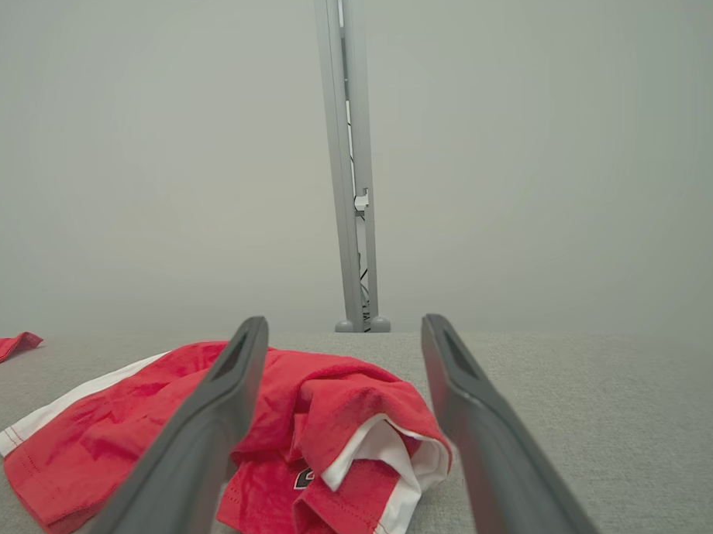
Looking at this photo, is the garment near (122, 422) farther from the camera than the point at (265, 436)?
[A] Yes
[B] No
A
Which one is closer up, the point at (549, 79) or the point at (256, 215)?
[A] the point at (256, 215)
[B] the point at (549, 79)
B
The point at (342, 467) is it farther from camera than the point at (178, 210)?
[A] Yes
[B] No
B
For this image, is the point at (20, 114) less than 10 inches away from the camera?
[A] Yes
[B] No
B
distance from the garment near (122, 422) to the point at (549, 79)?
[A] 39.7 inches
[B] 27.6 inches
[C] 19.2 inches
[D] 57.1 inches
B
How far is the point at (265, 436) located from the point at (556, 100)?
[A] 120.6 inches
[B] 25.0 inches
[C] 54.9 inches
B
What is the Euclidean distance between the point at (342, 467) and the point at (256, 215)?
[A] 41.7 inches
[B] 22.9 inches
B
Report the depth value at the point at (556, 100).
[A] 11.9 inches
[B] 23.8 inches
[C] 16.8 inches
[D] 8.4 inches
B
